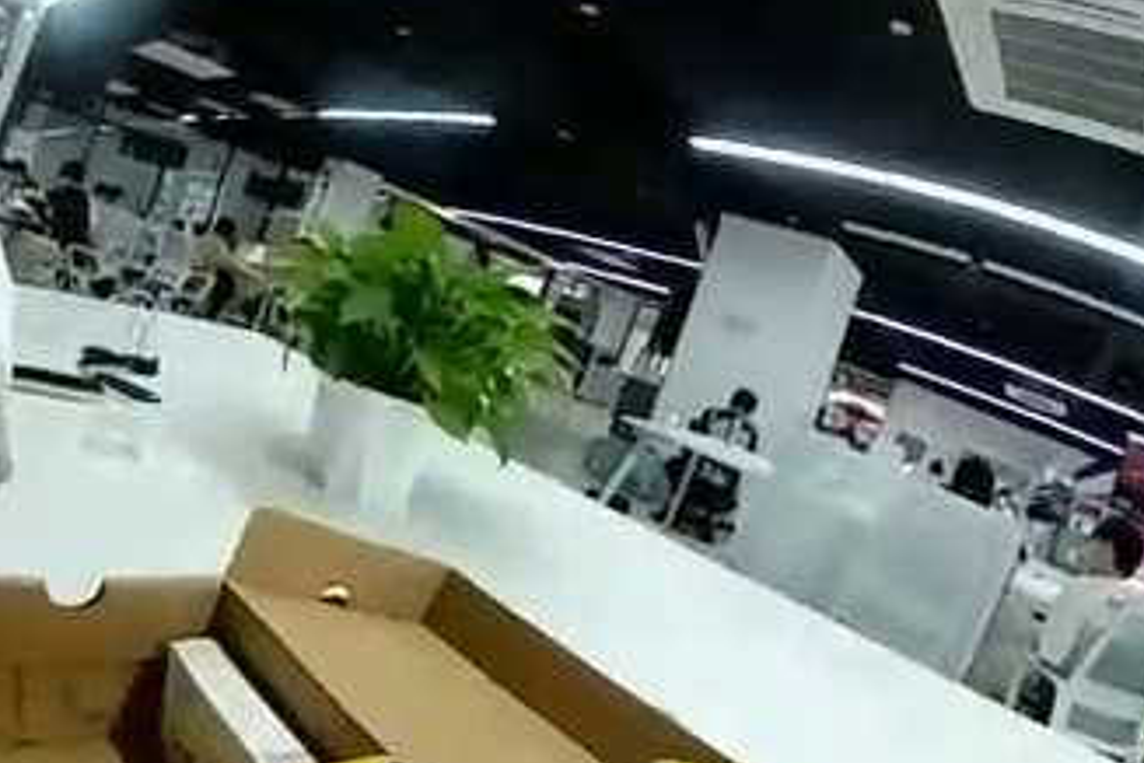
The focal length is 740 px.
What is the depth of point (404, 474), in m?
0.845
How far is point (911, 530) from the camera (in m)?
1.048
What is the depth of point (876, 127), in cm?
300.3
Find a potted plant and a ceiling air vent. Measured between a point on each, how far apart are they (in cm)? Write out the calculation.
Potted plant: pixel (425, 341), depth ~ 77.0 cm
Ceiling air vent: pixel (1068, 61), depth ~ 163.8 cm
Offset in the image plane ~ 225.9 cm
Depth offset = 163.8 - 77.0 = 86.8 cm
Straight-line distance = sqrt(offset in the image plane**2 + depth offset**2) = sqrt(225.9**2 + 86.8**2) = 242.0 cm
